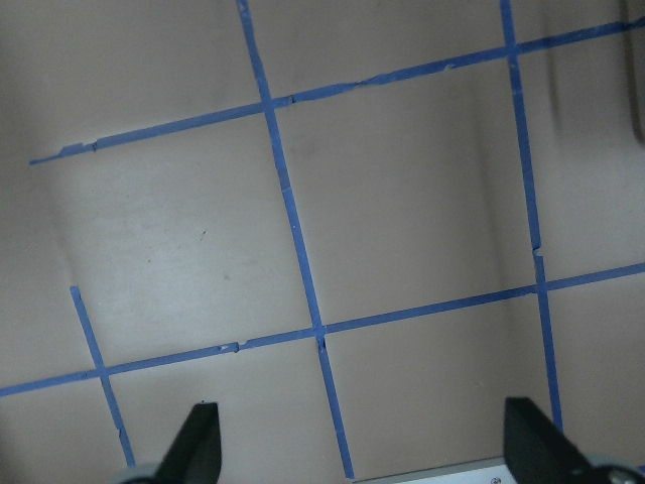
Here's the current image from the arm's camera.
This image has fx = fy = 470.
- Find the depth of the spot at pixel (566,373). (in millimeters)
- 509 mm
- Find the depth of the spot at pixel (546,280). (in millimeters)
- 488 mm
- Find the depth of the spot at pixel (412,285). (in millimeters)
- 493 mm
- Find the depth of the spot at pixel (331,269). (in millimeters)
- 491 mm
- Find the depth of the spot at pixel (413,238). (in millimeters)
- 482 mm
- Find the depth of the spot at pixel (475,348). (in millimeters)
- 506 mm
